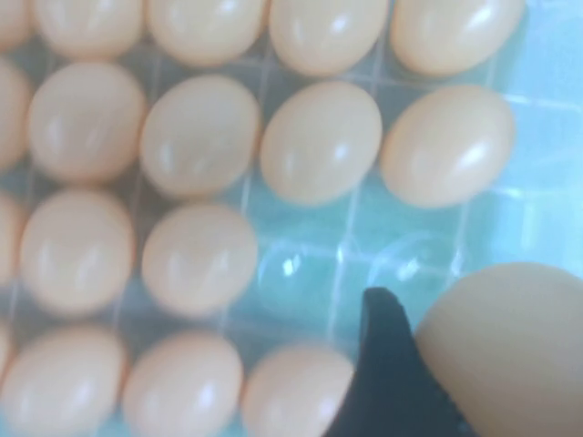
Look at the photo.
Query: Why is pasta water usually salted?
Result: Salting the water seasons the pasta as it cooks.
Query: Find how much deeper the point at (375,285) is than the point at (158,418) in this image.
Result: 3.5cm
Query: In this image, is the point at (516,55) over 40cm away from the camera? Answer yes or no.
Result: no
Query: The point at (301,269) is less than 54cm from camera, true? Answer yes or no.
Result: yes
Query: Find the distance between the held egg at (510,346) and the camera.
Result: 10.2cm
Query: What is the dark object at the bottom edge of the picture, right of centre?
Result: A black gripper finger
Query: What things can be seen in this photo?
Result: Rows of light brown eggs in a clear tray, a bluish-green surface, and a dark gripper finger.
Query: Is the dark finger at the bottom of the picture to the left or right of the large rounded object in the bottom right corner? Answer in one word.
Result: Left
